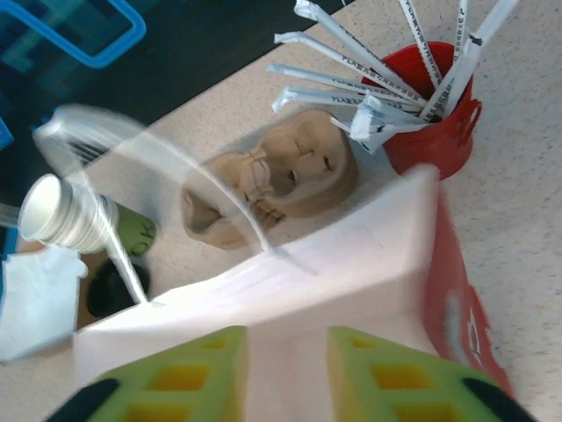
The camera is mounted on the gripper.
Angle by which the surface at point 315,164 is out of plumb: 83 degrees
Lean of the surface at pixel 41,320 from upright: 84 degrees
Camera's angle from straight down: 35 degrees
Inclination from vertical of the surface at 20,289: 50 degrees
